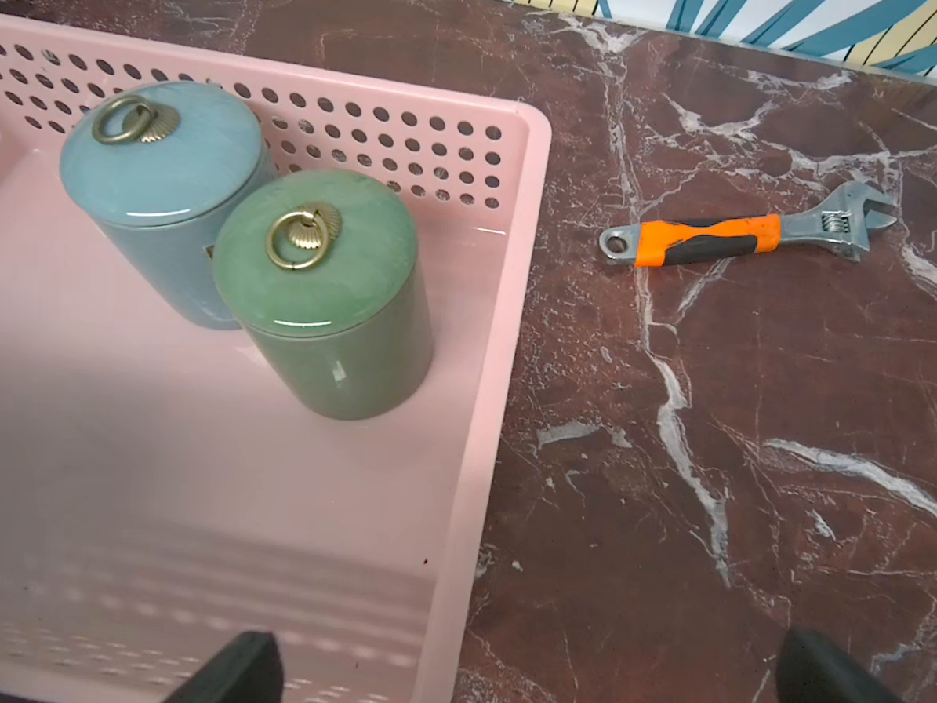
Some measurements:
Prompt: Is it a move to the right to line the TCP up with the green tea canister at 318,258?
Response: no

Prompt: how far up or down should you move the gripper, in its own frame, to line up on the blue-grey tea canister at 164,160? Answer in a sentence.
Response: The up/down offset of the blue-grey tea canister at 164,160 from the tool axis, in the tool frame, is 5.7 centimeters up.

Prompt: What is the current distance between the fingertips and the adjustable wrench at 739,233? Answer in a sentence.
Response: Distance from the claw tips to the adjustable wrench at 739,233 is estimated at 29.4 centimeters.

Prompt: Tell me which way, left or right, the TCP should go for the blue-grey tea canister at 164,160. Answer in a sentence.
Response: Relative to the end effector, the blue-grey tea canister at 164,160 falls on the left.

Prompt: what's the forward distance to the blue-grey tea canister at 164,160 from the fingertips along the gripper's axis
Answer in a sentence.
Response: For the fingertips to be even with the blue-grey tea canister at 164,160, the arm must advance 16.4 centimeters.

